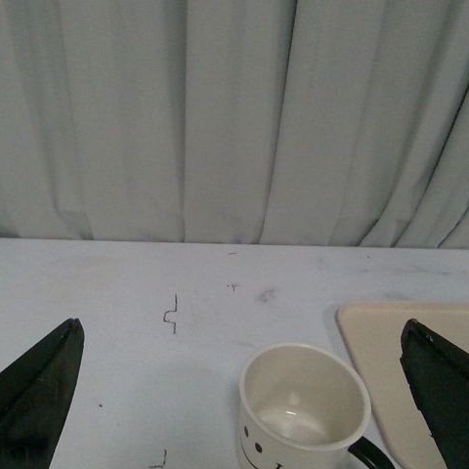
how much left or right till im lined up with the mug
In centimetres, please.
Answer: right 9.0 cm
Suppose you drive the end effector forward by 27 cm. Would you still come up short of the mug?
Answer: no
